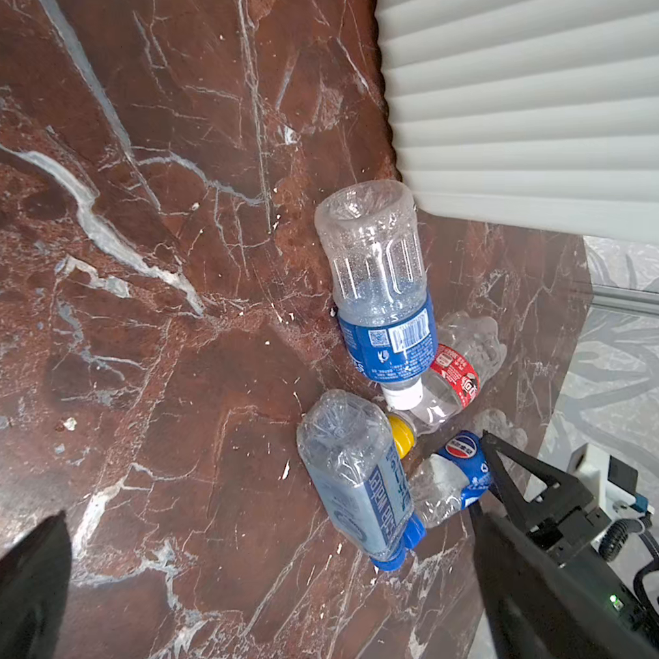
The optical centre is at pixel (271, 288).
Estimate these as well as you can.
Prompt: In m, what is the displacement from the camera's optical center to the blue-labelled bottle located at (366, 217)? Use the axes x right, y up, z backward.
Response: (0.056, 0.040, -0.257)

